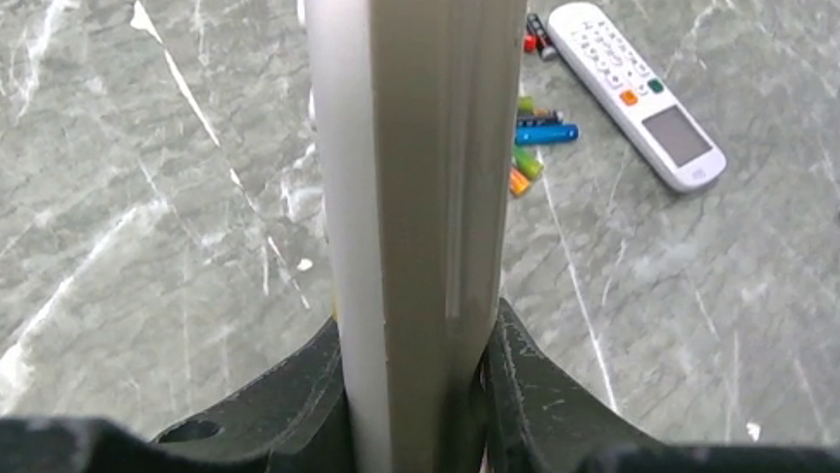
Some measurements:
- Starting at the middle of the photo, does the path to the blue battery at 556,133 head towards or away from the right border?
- Towards.
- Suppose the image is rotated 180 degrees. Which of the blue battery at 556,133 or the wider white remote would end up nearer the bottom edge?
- The wider white remote.
